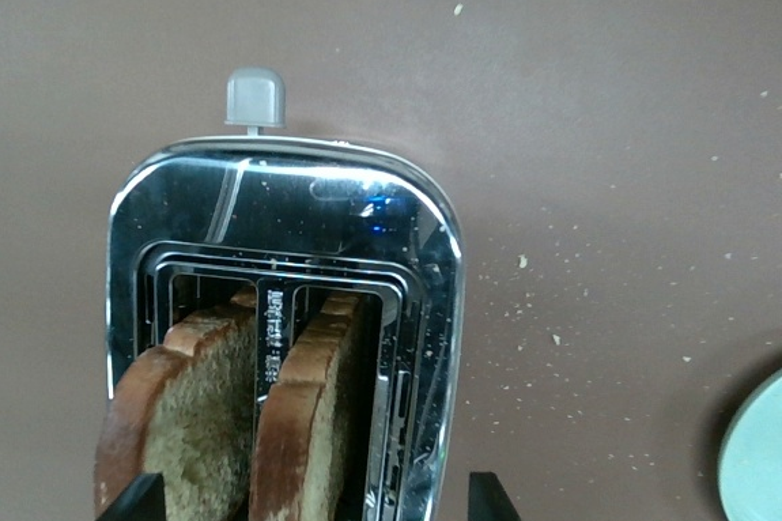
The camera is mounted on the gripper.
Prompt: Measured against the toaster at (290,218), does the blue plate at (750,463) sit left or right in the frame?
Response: Right

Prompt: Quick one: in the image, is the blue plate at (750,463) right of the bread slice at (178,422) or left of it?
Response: Right

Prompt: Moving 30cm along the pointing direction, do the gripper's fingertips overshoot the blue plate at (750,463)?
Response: Yes

